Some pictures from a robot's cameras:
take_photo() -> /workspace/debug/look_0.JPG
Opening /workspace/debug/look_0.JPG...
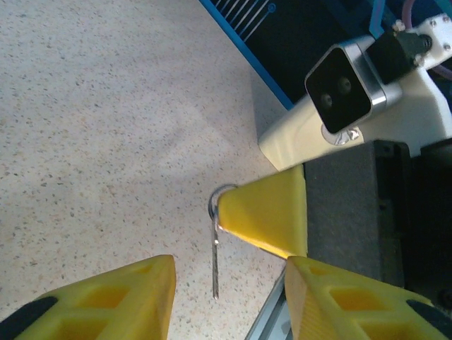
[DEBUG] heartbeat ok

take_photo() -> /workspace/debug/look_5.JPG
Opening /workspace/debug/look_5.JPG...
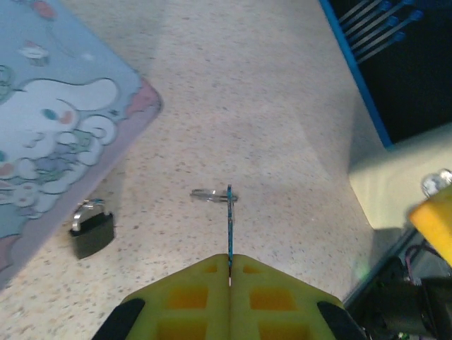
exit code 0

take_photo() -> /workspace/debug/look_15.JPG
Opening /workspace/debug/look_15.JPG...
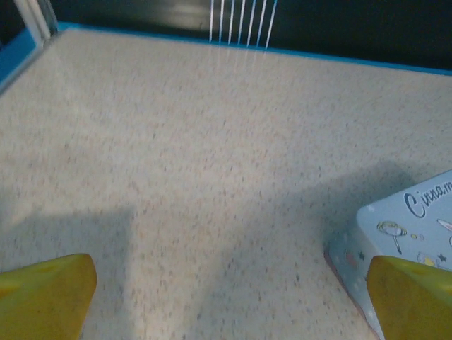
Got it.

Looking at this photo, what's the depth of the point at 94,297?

Its depth is about 22.8 centimetres.

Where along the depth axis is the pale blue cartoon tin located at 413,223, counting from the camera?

Looks like 21.1 centimetres.

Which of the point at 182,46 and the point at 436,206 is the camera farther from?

The farther one is the point at 182,46.

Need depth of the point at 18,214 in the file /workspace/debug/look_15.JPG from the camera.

Somewhere near 26.9 centimetres.

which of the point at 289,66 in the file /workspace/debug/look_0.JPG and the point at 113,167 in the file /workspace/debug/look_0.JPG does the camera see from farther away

Farther: the point at 289,66 in the file /workspace/debug/look_0.JPG

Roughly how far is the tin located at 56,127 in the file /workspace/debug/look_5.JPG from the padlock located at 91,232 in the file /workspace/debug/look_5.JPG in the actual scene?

About 7.8 centimetres apart.

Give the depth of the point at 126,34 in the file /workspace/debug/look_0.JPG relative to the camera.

That's 39.1 centimetres.

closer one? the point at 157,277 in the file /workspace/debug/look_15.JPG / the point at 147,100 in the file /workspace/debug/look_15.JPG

The point at 157,277 in the file /workspace/debug/look_15.JPG is in front.

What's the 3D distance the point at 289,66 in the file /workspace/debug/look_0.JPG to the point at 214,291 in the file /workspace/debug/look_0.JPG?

Just about 52.2 centimetres.

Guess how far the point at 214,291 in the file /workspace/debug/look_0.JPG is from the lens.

Around 27.5 centimetres.

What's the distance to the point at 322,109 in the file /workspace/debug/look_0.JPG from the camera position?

I'd say 16.5 centimetres.

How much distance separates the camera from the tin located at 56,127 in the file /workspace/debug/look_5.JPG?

Its depth is about 15.9 centimetres.

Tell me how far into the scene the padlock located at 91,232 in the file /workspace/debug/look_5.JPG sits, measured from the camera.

It's about 19.5 centimetres away.

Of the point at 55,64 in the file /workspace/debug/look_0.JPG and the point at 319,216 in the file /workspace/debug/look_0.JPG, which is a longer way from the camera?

The point at 55,64 in the file /workspace/debug/look_0.JPG, I'd say.

